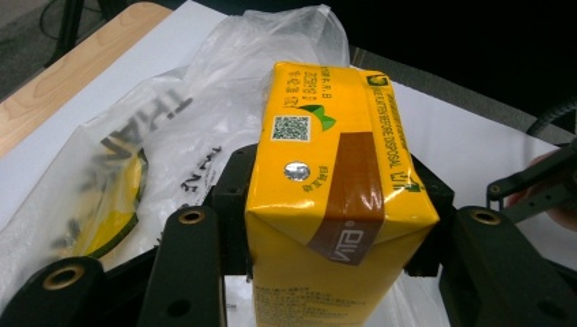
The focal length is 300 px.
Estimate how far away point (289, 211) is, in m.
0.067
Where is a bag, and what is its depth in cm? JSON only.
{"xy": [138, 156], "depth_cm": 24.3}
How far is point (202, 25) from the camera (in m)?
0.357
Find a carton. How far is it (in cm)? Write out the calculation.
Position in the image: (327, 198)
Edge pixels: (248, 194), (427, 194)
Apparent size = 427 - 248 = 179 px
Physical size ≈ 4.4 cm
Depth = focal length · physical size / apparent size = 300 · 4.4 / 179 = 7.4 cm
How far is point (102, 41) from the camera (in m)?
0.341
